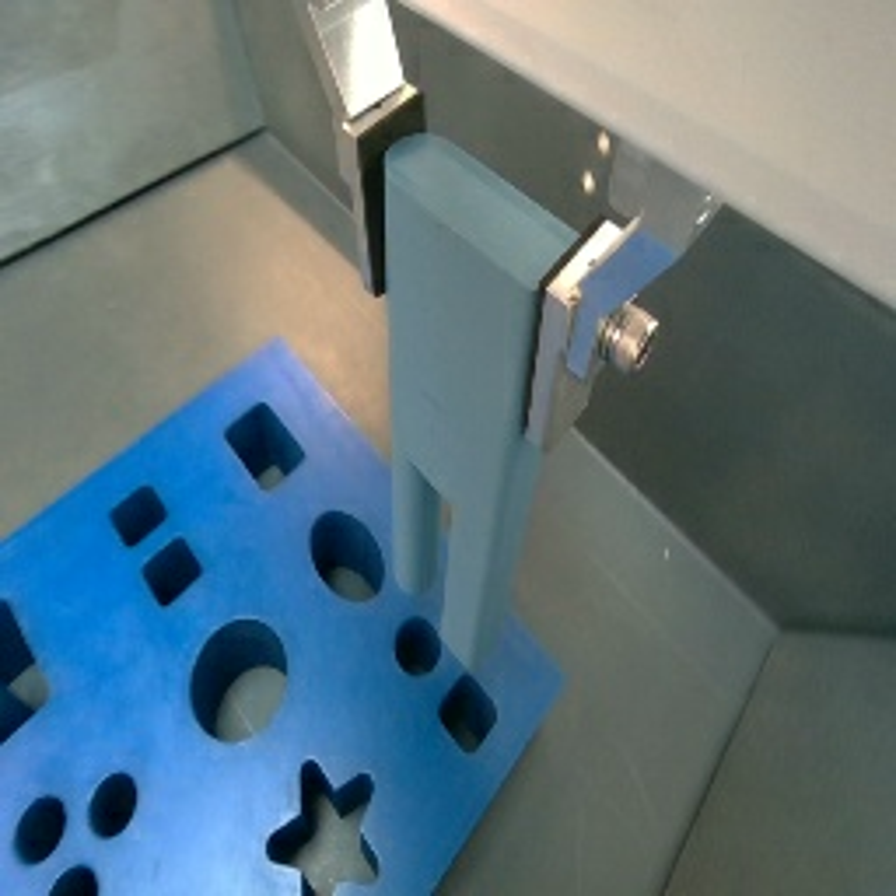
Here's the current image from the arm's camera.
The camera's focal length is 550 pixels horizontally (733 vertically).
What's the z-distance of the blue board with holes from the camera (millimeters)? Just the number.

272

